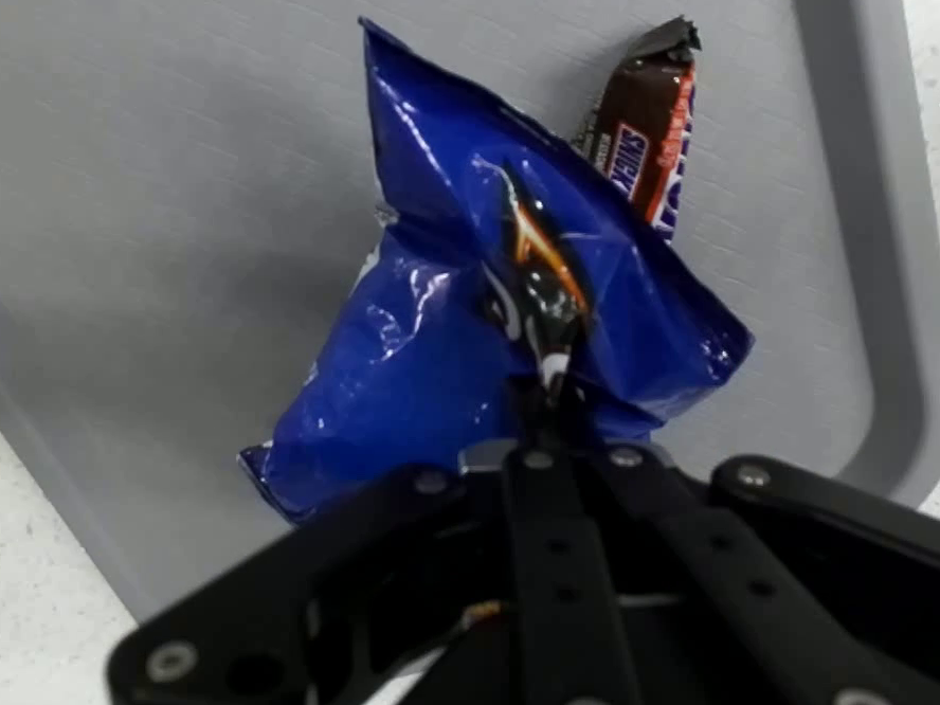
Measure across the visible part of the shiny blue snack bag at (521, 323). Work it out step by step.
True size ≈ 7.4 cm
Edges: (360, 278), (724, 381)
Size in pixels = √((724 - 360)² + (381 - 278)²) = 378 px
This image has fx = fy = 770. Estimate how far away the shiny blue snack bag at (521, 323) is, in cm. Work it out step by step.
Distance from the camera = focal length · true size / size in pixels = 770 · 7.4 / 378 = 15.1 cm
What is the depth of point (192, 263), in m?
0.258
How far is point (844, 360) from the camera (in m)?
0.259
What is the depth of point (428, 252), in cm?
15.4
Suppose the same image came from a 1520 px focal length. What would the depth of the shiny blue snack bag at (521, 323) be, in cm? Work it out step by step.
Distance from the camera = focal length · true size / size in pixels = 1520 · 7.4 / 378 = 29.8 cm
